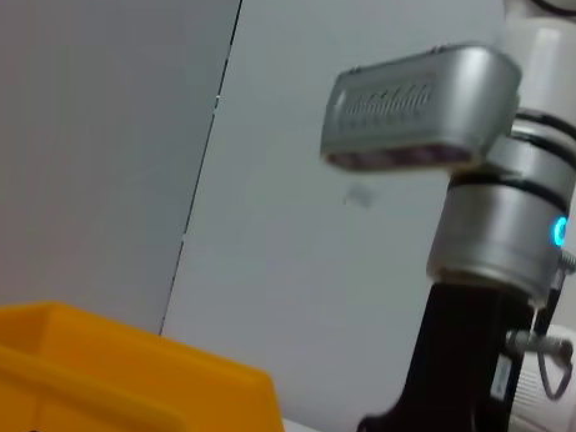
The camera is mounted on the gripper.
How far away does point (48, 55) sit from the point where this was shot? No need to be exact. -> 60 centimetres
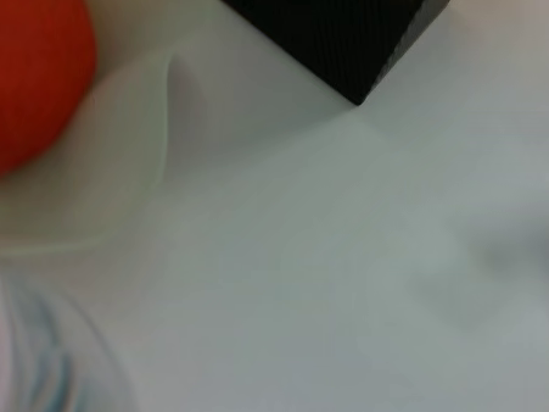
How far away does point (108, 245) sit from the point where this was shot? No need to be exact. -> 23 centimetres
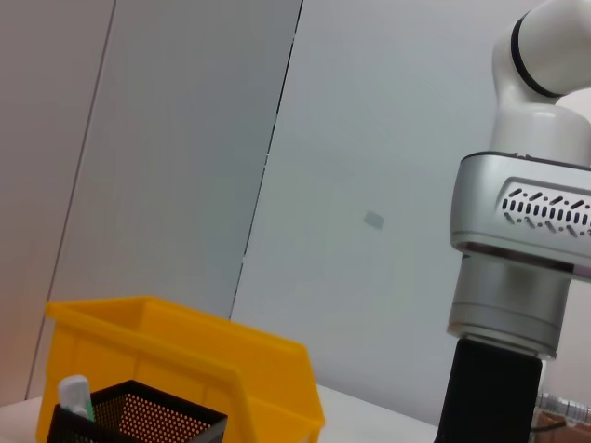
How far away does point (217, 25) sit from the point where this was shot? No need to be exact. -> 72 centimetres
